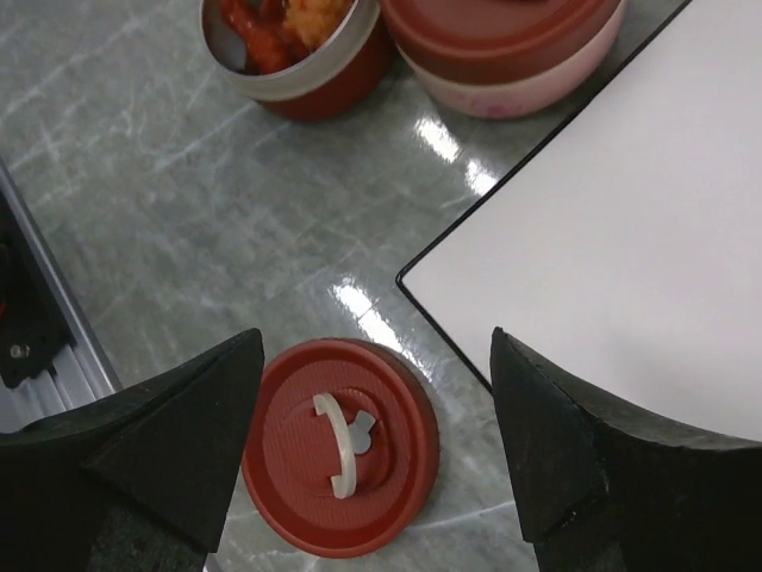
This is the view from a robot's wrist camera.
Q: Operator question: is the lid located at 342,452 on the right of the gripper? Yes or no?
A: no
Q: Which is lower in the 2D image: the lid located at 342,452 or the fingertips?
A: the lid located at 342,452
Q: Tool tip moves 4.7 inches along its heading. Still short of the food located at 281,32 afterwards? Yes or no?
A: yes
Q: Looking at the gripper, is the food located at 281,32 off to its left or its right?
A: left
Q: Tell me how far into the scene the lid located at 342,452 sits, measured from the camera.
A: 8.9 inches
